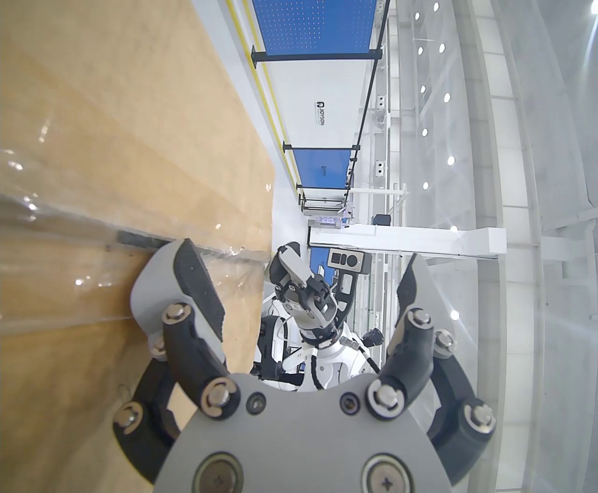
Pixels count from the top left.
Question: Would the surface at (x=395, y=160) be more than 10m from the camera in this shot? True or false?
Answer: false

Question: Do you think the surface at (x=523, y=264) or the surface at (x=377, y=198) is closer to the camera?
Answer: the surface at (x=523, y=264)

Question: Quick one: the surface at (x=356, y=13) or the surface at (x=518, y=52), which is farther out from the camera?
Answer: the surface at (x=518, y=52)

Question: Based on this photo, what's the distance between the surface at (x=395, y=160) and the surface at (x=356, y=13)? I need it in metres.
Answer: 5.26m

